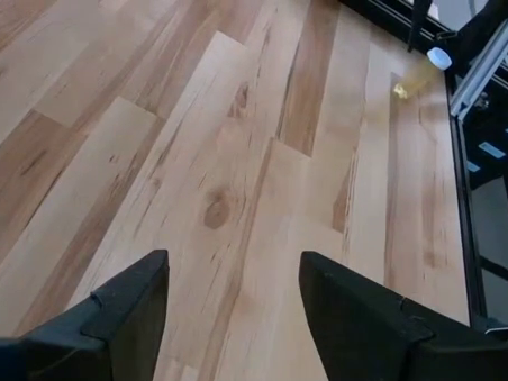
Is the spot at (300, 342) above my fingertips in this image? no
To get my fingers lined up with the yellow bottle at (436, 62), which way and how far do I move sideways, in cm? right: 24.1 centimeters
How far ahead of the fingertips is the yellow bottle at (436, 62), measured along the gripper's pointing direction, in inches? 13.1 inches
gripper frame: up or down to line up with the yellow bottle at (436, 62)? up
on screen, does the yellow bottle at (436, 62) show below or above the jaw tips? above
